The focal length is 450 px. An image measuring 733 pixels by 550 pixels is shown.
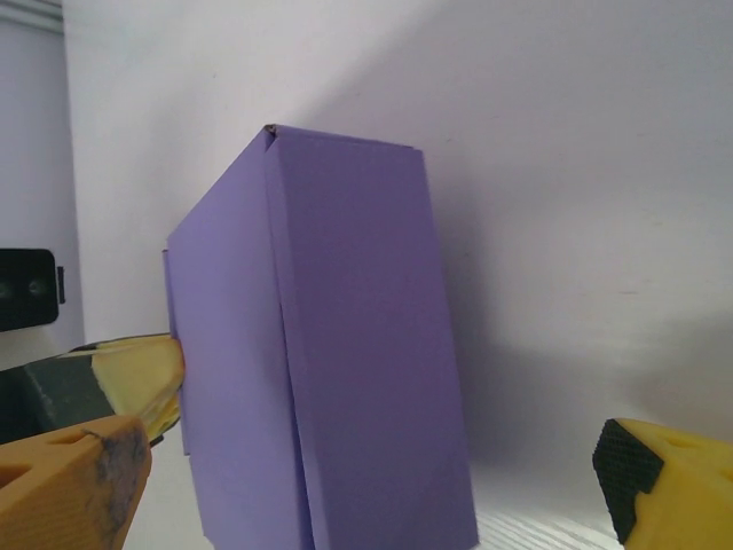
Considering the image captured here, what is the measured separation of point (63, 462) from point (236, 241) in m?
0.060

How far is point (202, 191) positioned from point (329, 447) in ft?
0.753

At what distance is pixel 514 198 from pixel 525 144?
14 mm

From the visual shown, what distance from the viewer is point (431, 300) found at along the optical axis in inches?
4.06

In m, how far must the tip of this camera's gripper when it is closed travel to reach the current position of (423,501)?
0.017

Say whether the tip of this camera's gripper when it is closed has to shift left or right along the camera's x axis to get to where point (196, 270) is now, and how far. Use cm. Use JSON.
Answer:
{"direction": "left", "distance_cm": 6.2}

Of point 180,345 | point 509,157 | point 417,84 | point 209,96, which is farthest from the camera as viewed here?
point 209,96

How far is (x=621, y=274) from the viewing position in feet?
0.338

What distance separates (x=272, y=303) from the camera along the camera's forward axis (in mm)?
96

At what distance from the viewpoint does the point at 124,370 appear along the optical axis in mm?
193

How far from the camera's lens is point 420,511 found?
9.5 cm

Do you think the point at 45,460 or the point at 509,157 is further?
the point at 509,157

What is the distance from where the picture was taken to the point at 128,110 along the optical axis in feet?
1.268

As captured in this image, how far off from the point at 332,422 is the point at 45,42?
72.6cm

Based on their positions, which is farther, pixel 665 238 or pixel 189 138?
pixel 189 138

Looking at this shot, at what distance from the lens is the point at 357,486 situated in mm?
89

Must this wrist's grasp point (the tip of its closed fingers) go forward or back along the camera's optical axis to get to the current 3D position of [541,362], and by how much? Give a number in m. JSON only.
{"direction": "forward", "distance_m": 0.026}

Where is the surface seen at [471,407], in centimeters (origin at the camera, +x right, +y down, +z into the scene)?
(3.1, 4.1, 13.7)

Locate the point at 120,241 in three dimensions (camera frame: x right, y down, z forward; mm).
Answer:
(-241, -32, 432)

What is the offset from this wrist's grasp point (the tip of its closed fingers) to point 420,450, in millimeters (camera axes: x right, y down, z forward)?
(10, 3, 4)

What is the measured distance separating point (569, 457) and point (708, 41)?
3.89 inches

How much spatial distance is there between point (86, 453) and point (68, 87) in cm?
69.7

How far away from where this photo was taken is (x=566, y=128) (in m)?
0.110

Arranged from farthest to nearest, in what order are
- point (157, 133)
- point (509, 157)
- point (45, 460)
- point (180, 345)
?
point (157, 133), point (180, 345), point (509, 157), point (45, 460)

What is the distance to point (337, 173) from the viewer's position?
9.4 centimetres

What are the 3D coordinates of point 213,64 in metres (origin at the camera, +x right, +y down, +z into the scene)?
(-0.089, -0.120, 0.255)

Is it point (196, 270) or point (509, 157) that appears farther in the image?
point (196, 270)
